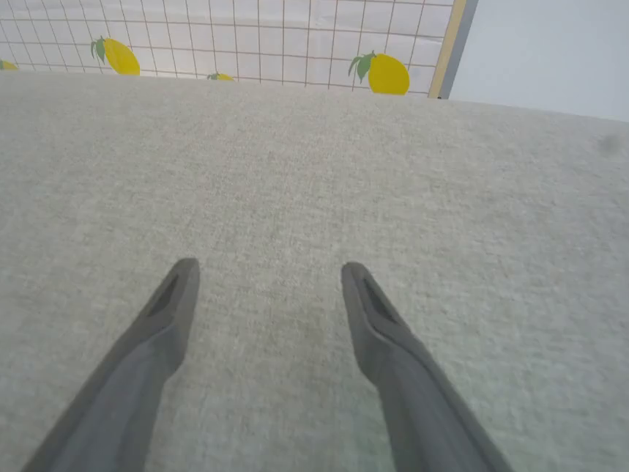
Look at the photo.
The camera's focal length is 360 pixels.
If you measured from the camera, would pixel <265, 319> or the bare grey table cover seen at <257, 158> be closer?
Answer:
pixel <265, 319>
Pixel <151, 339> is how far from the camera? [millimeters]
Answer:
72 millimeters
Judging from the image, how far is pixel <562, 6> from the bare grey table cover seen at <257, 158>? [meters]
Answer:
0.874 meters
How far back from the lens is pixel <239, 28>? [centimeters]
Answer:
70.0 centimeters
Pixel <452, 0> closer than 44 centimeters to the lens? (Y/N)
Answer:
N
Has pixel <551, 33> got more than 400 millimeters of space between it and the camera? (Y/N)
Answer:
Y
